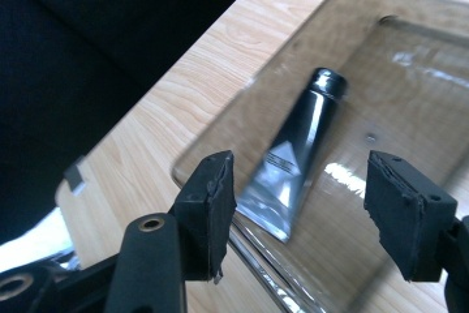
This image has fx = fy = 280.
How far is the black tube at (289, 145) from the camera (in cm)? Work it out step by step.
True size ≈ 14.6 cm
Edge pixels: (260, 226), (319, 68)
Size in the image = sqrt((319 - 260)^2 + (226 - 68)^2) = 169 px
Depth = focal length * true size / size in the image = 280 * 14.6 / 169 = 24.2 cm
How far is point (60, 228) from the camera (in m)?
1.237
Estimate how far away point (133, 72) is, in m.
1.136
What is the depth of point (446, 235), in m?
0.069
